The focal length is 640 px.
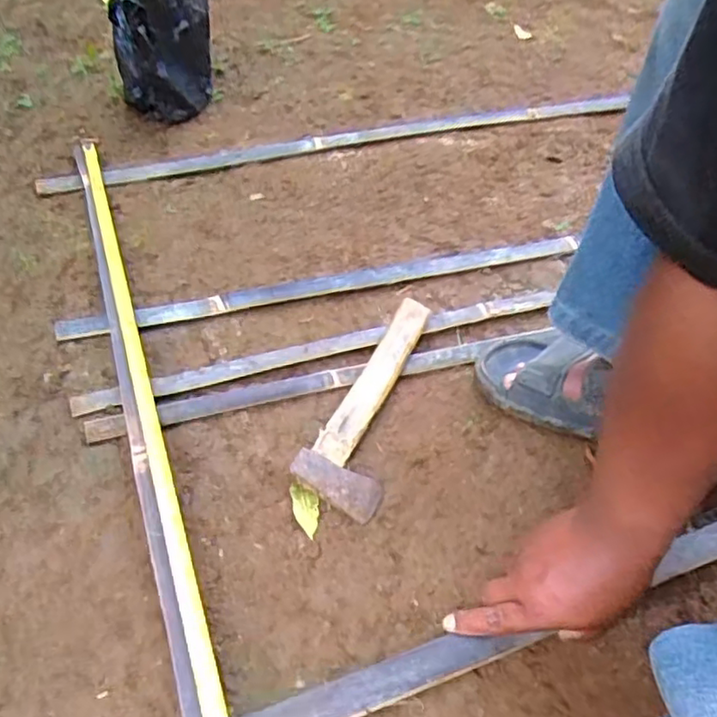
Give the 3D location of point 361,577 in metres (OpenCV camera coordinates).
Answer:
(0.002, 0.195, 0.565)

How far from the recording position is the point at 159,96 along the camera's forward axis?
1.02m

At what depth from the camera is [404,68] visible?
1250 millimetres

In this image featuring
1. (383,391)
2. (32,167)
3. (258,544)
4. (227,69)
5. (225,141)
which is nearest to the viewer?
(258,544)

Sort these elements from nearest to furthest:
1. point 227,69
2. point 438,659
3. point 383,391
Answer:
point 438,659 < point 383,391 < point 227,69

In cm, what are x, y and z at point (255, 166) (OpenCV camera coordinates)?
(-16.3, -30.1, 100.0)

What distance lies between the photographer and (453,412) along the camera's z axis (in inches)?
27.95

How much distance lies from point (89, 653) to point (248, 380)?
30.7cm

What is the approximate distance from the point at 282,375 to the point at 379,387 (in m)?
0.11

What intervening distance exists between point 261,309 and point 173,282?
12.6 cm

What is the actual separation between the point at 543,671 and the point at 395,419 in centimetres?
27.5

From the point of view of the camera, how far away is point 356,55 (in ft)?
4.15

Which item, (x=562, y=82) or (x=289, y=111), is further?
(x=562, y=82)

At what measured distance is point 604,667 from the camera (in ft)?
1.76

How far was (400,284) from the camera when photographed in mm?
832

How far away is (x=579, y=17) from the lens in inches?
60.94

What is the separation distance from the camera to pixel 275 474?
2.043 feet

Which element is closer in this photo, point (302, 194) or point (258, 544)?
point (258, 544)

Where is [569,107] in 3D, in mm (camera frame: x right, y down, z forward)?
(385, -459, 1215)

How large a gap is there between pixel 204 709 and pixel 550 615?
262 mm

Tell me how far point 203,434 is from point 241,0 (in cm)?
123.1

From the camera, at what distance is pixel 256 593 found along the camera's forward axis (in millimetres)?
545

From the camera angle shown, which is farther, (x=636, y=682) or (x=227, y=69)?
(x=227, y=69)
